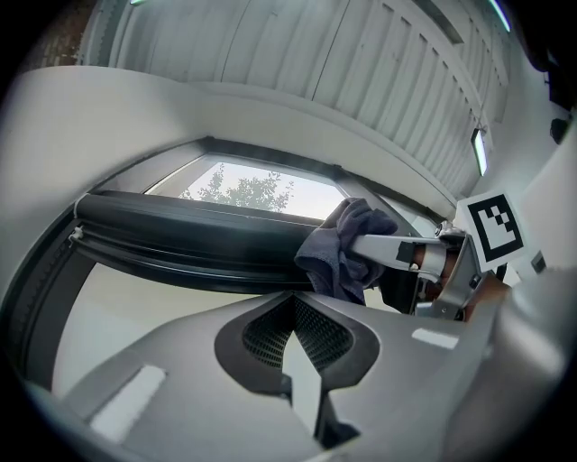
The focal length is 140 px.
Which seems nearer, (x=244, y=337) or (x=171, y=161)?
(x=244, y=337)

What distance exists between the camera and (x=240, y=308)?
75 mm

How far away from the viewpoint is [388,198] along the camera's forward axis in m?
1.153

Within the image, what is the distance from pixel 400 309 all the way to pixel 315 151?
102.2 cm

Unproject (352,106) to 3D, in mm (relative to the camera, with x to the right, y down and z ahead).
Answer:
(532, -1045, 877)

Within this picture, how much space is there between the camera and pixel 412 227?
407 mm

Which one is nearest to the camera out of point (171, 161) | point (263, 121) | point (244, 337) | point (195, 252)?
point (244, 337)

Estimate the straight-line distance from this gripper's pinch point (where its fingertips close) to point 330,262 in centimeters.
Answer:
4.3

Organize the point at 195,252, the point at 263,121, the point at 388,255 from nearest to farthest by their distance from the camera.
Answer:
the point at 388,255, the point at 195,252, the point at 263,121

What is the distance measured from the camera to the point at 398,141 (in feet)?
3.515

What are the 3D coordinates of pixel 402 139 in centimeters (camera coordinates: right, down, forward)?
(120.7, -95.7, 105.5)

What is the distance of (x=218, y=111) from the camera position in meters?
0.640

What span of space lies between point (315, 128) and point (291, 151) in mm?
226

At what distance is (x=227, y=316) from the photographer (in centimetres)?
6.4

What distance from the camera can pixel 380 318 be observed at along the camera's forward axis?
0.058 meters

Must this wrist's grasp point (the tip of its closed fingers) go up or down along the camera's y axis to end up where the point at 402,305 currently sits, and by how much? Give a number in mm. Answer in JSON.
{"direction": "down", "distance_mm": 38}

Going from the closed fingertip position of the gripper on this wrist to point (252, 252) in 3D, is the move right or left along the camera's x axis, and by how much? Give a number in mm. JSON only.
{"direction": "left", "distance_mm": 55}

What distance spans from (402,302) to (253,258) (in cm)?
19.2

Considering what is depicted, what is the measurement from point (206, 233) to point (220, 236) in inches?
0.73

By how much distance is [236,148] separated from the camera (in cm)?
79.1

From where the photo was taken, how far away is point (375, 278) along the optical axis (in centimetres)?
14.4

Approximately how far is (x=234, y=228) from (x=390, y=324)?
0.170m

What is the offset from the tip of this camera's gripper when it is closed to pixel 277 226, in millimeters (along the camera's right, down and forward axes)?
(-25, -56, 73)

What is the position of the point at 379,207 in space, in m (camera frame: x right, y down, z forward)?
(0.406, -0.097, 0.554)

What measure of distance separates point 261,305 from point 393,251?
12.5cm

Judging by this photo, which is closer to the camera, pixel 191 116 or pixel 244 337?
pixel 244 337
